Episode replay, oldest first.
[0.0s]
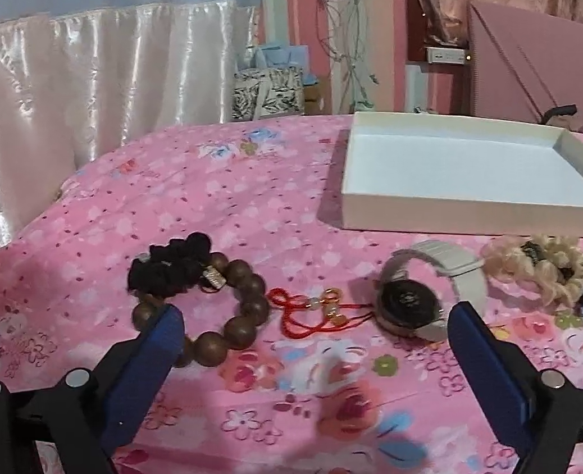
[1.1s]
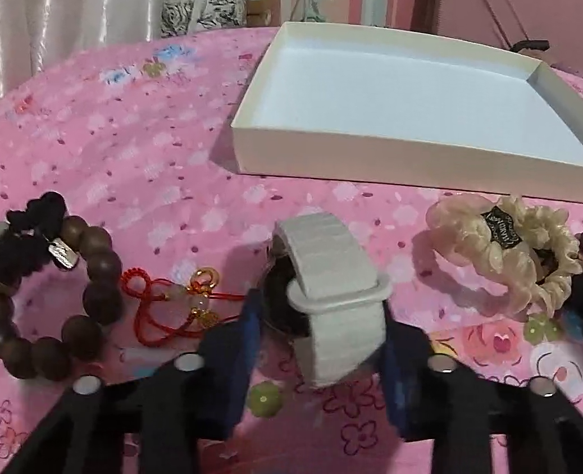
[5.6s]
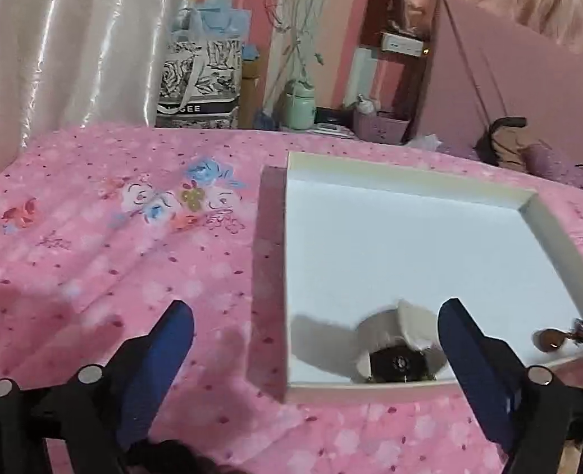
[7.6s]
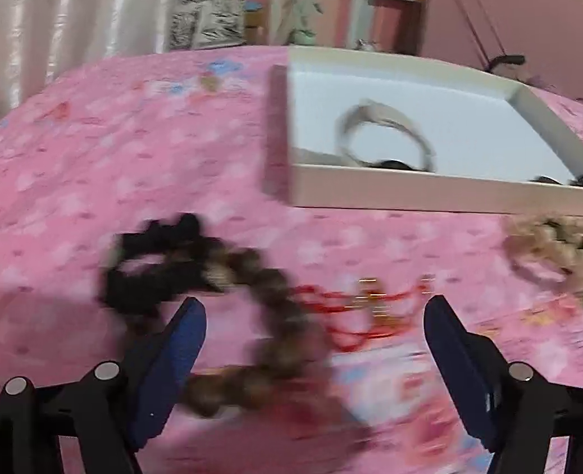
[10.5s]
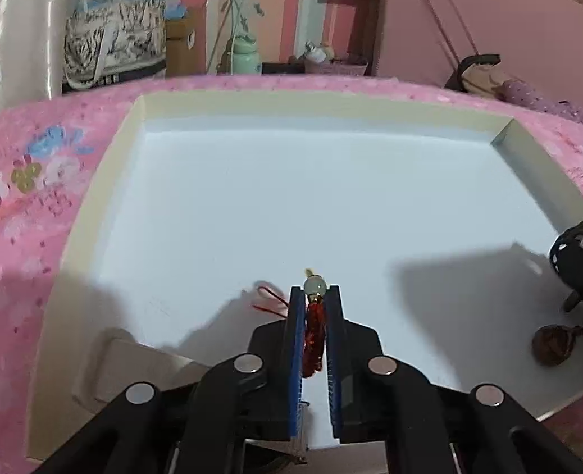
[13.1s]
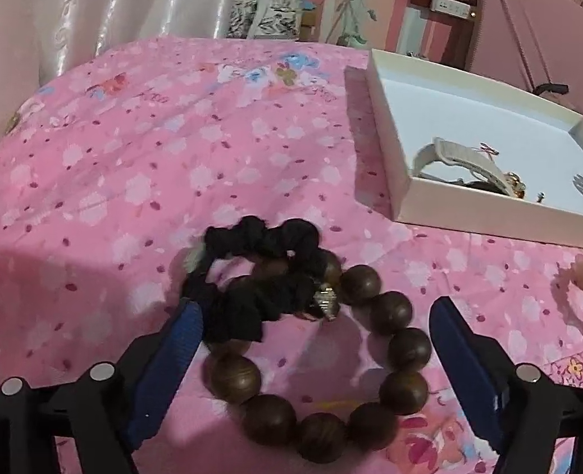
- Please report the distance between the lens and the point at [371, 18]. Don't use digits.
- thirty-nine inches
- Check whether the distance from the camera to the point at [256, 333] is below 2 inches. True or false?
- false
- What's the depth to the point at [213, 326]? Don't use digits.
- five inches
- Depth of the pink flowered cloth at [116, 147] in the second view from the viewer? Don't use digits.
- nine inches
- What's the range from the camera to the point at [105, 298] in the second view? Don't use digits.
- five inches
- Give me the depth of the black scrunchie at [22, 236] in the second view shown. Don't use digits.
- six inches
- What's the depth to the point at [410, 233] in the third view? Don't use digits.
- thirteen inches
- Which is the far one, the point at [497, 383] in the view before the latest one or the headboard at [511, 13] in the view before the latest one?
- the headboard at [511, 13] in the view before the latest one
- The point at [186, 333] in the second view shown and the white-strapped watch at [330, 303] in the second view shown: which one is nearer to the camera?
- the white-strapped watch at [330, 303] in the second view shown
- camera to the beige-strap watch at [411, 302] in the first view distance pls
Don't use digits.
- eight inches
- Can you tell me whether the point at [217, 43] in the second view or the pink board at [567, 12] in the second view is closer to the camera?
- the point at [217, 43] in the second view
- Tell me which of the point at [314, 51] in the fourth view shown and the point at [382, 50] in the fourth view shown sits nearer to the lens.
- the point at [314, 51] in the fourth view shown
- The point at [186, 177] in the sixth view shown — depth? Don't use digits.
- eight inches
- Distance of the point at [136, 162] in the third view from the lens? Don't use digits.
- thirteen inches
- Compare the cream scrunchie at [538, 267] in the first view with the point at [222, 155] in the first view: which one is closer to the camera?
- the cream scrunchie at [538, 267] in the first view
